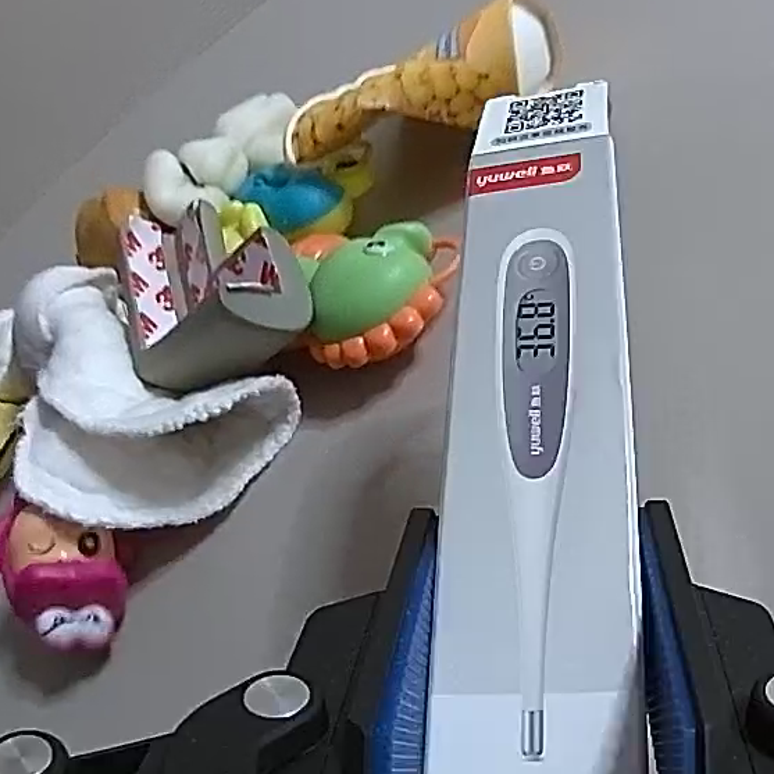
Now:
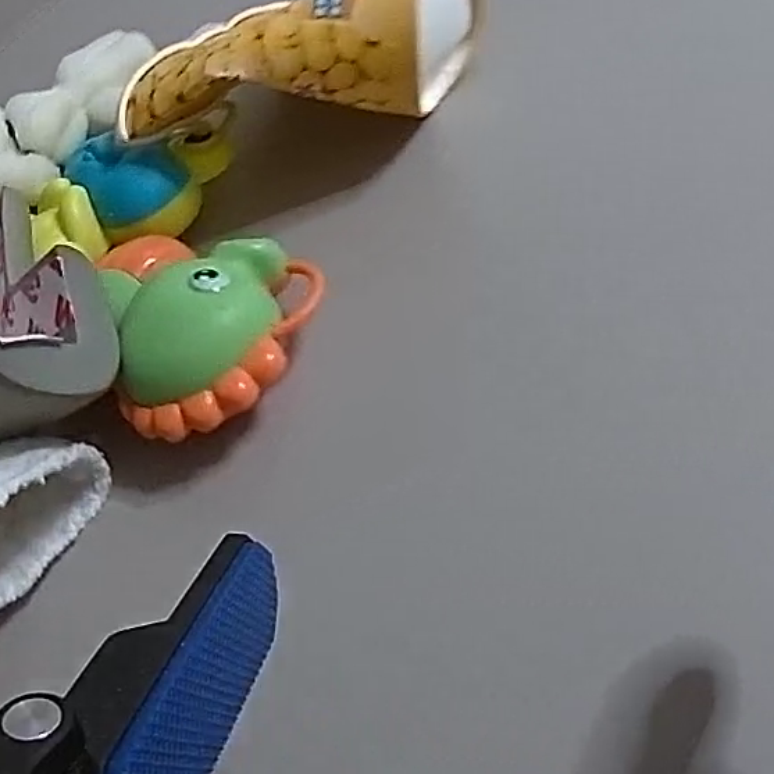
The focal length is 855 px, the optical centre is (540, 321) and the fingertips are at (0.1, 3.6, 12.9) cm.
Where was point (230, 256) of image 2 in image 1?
[390, 234]
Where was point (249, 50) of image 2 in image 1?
[391, 87]
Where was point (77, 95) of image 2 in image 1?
[237, 143]
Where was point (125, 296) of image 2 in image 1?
[311, 267]
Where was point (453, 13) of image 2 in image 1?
[539, 56]
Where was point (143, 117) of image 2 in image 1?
[307, 145]
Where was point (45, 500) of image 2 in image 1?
[243, 432]
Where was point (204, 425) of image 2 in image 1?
[382, 352]
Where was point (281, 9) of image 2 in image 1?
[405, 61]
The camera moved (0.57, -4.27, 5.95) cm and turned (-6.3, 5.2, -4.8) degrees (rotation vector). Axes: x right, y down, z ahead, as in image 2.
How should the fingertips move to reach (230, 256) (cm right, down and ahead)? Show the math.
Same point in image 1: (390, 234)
Lens distortion: small
Without the rotation = (390, 234) rotated by (6.3, -5.2, 4.8) degrees = (317, 119)
Disparity in y = 119 - 256 = -137 px
Pixels from centre = 119 - 321 = -202 px
Depth = (focal length × move down - pixels from centre × move ahead) / disparity = (855 × (-4.27) - (-202) × 5.95) / (-137) = (-3650.85 - (-1201.9)) / (-137) = -2448.95 / (-137) = 17.9 cm
Right of the camera ≈ -6.8 cm
Down from the camera ≈ -1.4 cm
Offset = (right, down, depth) - fingertips = (-6.8, -1.4, 17.9) - (0.1, 3.6, 12.9) = (-6.9, -5.0, 5.0) cm
Is that point where the fingertips would close? no
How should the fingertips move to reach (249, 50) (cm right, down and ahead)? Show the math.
Same point in image 1: (391, 87)
Lens distortion: too large to triangulate
Depth by eye ≈ 19.1 cm
Right of the camera ≈ -7.0 cm
Down from the camera ≈ -6.5 cm
Offset = (right, down, depth) - fingertips = (-7.0, -6.5, 19.1) - (0.1, 3.6, 12.9) = (-7.1, -10.1, 6.2) cm
Is that point where the fingertips would close? no
